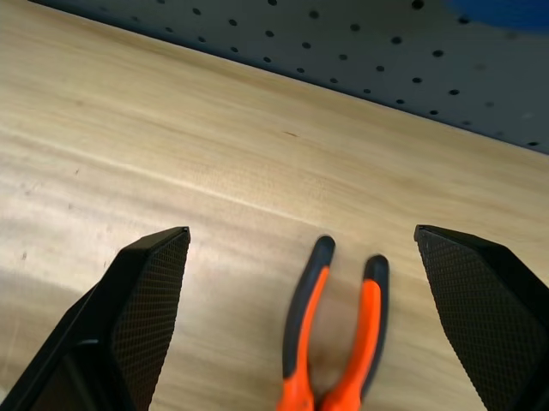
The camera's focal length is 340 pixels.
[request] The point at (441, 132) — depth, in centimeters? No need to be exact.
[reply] Around 25 centimeters
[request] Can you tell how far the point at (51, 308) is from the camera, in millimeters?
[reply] Around 184 millimeters
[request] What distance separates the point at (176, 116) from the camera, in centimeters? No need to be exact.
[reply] Around 23 centimeters
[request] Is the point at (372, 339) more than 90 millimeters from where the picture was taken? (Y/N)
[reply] Y
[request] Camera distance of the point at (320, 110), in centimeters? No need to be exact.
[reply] Around 24 centimeters
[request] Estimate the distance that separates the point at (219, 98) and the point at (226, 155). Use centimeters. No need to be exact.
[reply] Around 4 centimeters
